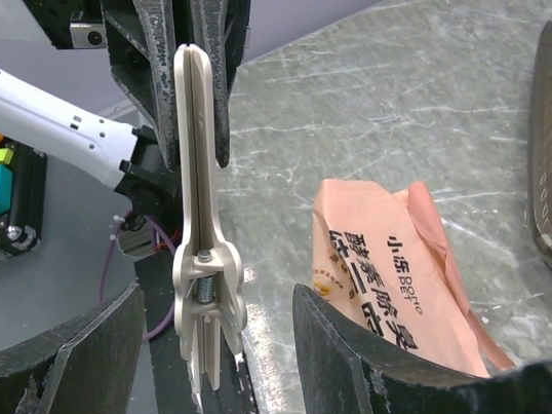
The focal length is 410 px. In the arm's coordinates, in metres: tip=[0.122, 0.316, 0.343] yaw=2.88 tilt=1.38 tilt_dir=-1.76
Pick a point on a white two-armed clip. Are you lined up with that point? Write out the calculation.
White two-armed clip: at (208, 272)
Where the gripper would land if lowered straight down: (332, 401)
Offset right in the image ~ 0.004 m
Offset up in the image ~ -0.001 m
Image right, in the arm's axes = (cos(yaw), sin(yaw)) = (cos(2.88), sin(2.88)) = (-0.966, 0.259)
Image up, in the arm's axes = (-sin(yaw), cos(yaw)) = (-0.259, -0.966)
Move = offset right * image right + offset up * image up = 0.004 * (-0.966, 0.259) + (-0.001) * (-0.259, -0.966) = (-0.004, 0.002) m
New position = tip + move = (0.122, 0.316) + (-0.004, 0.002) = (0.118, 0.318) m
Distance to move = sqrt((-0.004)**2 + 0.002**2) = 0.004 m
Lined up (within 0.02 m)? 0.004 < 0.02, so yes
